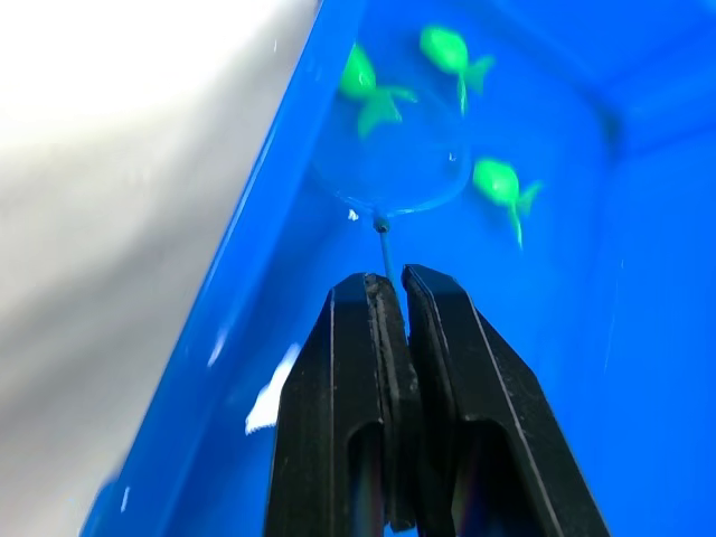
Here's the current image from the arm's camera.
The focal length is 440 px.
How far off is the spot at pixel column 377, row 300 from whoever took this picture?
~7.9cm.
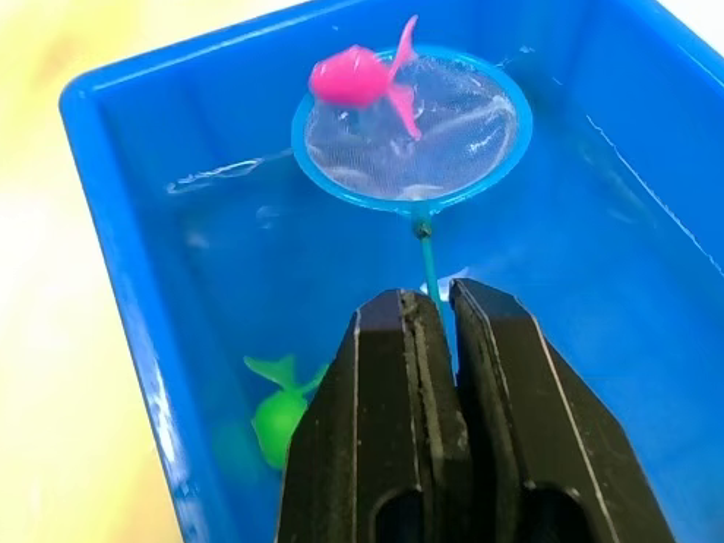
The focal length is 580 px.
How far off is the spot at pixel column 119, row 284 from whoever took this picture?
~14.5cm.
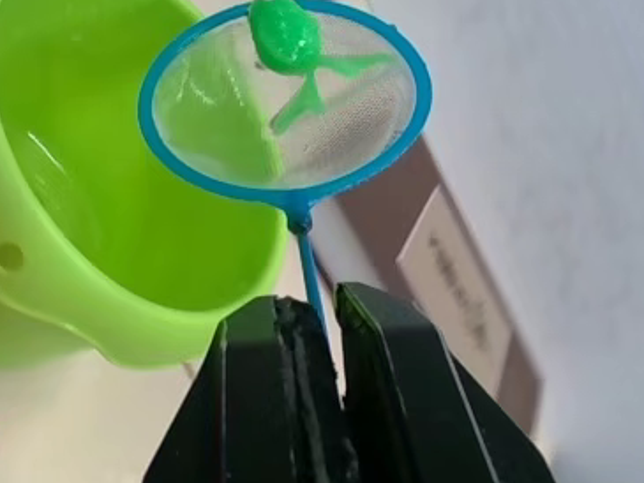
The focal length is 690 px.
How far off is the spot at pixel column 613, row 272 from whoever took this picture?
~66.3cm.
